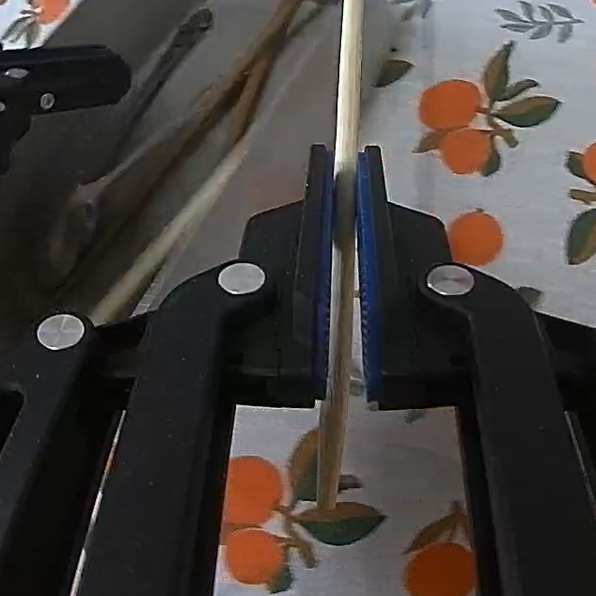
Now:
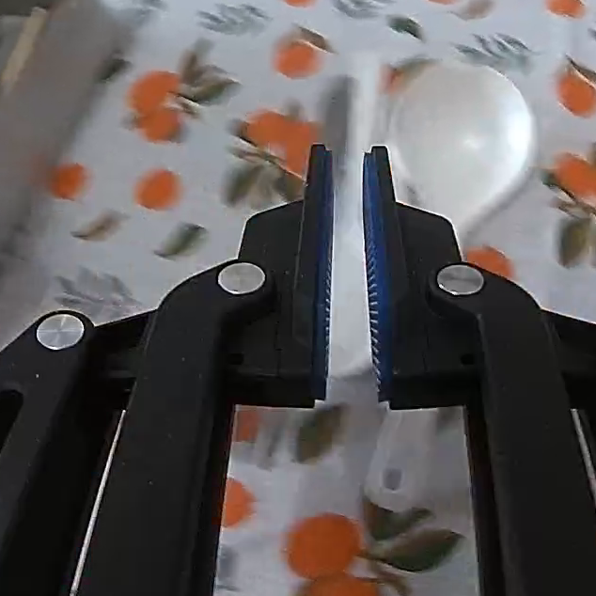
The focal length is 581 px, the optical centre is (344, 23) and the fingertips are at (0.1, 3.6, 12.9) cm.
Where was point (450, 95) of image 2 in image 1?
out of view
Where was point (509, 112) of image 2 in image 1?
out of view
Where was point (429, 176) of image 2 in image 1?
out of view
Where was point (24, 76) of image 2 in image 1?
[308, 76]
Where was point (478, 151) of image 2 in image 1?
out of view
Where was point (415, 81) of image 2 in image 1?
out of view
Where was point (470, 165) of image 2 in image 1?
out of view
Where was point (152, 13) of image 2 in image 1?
[429, 3]
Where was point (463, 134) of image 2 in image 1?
out of view
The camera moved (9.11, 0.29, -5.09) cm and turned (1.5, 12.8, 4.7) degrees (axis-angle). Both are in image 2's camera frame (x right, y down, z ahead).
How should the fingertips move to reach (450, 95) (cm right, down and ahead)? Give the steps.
In image 1: out of view, so can't triangulate
Depth ≈ 24.1 cm
Right of the camera ≈ 4.5 cm
Down from the camera ≈ 3.1 cm
From the fingertips = (right, down, depth) - fingertips = (4.5, 3.1, 24.1) - (0.1, 3.6, 12.9) = (4.4, -0.5, 11.2) cm
If I closed now, would that point be between the fingertips? no
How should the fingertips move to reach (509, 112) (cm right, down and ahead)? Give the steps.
In image 1: out of view, so can't triangulate
Depth ≈ 22.8 cm
Right of the camera ≈ 6.8 cm
Down from the camera ≈ 3.6 cm
From the fingertips = (right, down, depth) - fingertips = (6.8, 3.6, 22.8) - (0.1, 3.6, 12.9) = (6.7, 0.0, 9.9) cm
If I closed now, would that point be between the fingertips? no
